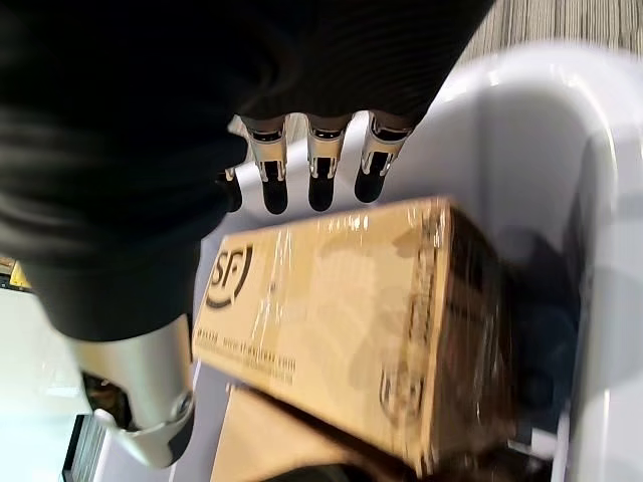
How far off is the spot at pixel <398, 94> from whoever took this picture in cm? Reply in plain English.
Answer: The z-distance from the camera to the spot at pixel <398, 94> is 7.8 cm.
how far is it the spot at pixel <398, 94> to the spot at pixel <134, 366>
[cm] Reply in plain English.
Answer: The distance of the spot at pixel <398, 94> from the spot at pixel <134, 366> is about 8.5 cm.
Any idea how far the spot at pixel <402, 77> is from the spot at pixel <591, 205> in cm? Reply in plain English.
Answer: Taking depth into account, the spot at pixel <402, 77> and the spot at pixel <591, 205> are 9.1 cm apart.
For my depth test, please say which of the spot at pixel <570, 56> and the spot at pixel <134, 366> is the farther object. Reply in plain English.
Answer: Between the spot at pixel <134, 366> and the spot at pixel <570, 56>, the one that lies farther from the camera is the spot at pixel <570, 56>.
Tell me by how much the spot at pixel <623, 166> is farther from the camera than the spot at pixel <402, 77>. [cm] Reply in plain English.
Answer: Compared with the spot at pixel <402, 77>, the spot at pixel <623, 166> is farther from the lens by 3.0 cm.
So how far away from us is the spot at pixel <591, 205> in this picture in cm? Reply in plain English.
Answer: The estimated depth of the spot at pixel <591, 205> from the camera is 11.1 cm.
